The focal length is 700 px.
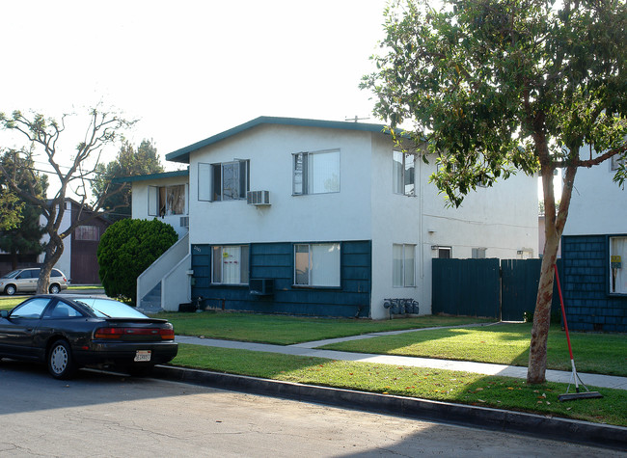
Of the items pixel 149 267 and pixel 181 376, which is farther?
pixel 149 267

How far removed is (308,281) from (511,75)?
1402 centimetres

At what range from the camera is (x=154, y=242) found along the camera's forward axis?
26297 millimetres

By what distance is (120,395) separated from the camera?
9.78 m

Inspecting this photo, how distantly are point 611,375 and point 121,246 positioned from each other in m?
19.8

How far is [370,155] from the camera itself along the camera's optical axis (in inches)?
827

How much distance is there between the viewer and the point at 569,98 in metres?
9.70

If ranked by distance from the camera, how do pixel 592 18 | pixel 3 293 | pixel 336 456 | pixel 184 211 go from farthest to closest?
1. pixel 3 293
2. pixel 184 211
3. pixel 592 18
4. pixel 336 456

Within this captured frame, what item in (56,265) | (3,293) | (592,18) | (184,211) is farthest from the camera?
(56,265)

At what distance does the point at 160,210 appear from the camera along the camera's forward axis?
30328 millimetres

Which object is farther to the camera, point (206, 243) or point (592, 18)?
point (206, 243)

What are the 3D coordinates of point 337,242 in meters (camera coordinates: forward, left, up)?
(21.84, -0.74, -0.42)

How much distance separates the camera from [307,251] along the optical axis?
893 inches

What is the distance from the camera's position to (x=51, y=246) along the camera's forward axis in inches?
1368

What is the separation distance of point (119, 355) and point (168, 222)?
19.2 m

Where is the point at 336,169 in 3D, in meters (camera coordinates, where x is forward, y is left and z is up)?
(21.92, -0.71, 1.89)

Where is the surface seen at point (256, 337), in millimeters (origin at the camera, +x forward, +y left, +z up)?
(15930, 1315, -2498)

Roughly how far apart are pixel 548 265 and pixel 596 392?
175 cm

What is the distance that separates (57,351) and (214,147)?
49.0ft

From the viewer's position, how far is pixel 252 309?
2397 centimetres

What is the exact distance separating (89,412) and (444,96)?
6458mm

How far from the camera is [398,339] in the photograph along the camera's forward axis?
1518 cm

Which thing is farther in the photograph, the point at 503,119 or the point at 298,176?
the point at 298,176
